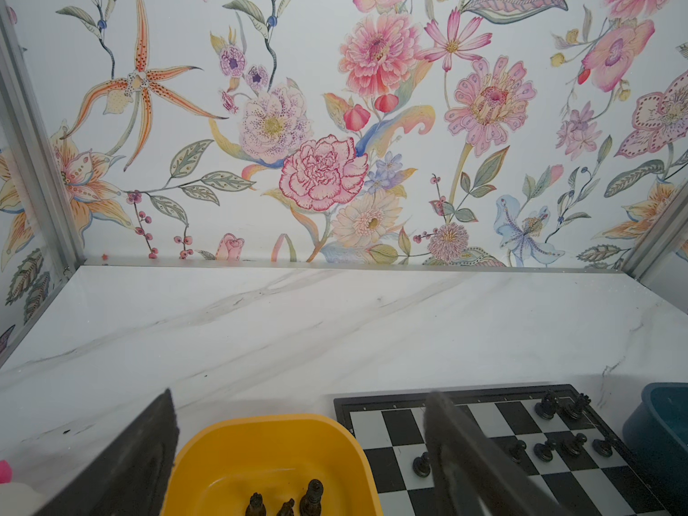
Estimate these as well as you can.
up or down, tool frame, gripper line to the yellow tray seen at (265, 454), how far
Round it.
22 centimetres down
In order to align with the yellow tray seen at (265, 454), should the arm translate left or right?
left
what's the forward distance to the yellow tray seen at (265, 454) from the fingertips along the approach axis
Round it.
roughly 11 centimetres
